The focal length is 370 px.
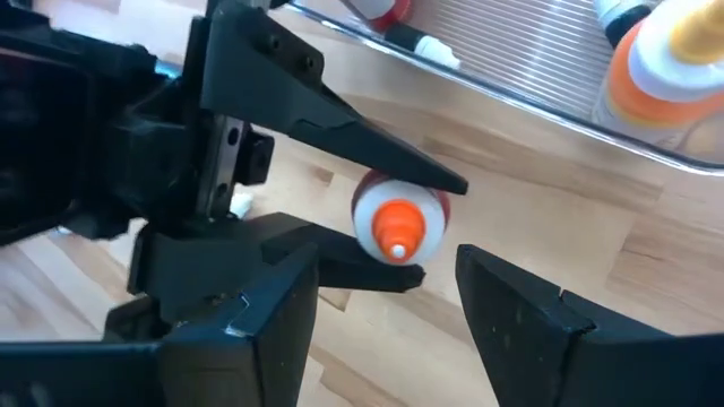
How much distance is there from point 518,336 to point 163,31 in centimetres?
40.6

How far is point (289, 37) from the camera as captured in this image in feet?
0.375

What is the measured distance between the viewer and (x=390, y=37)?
0.746 feet

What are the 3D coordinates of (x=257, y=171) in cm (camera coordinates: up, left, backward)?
(1.3, 4.1, -14.8)

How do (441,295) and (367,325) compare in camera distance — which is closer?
(441,295)

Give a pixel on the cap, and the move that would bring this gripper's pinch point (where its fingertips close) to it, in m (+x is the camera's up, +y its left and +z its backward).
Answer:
[398, 226], offset (0.012, 0.000, 0.004)

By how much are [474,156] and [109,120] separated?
0.177 meters

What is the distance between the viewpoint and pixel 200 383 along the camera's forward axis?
0.041 meters

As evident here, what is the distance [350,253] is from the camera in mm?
130

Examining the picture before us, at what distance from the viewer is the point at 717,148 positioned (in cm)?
16.5

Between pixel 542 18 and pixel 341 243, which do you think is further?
pixel 542 18

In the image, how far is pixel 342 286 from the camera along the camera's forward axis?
123 mm

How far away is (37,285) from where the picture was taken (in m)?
0.473

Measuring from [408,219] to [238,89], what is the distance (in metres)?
0.061

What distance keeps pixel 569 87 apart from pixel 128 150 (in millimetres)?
202

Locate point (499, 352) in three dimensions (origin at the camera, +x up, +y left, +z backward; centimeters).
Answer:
(-3.4, -3.2, -8.3)

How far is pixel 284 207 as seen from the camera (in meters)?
0.282

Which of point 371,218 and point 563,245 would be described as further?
point 563,245
